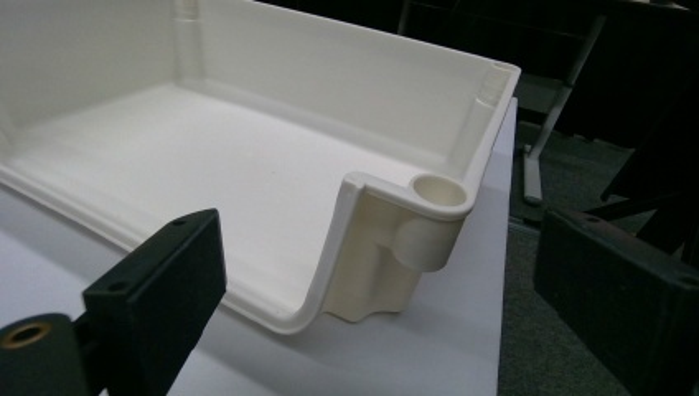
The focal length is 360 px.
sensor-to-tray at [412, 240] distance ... 105 millimetres
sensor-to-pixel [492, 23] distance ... 1794 millimetres
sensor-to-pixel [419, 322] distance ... 164 millimetres
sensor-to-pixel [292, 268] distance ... 180 millimetres
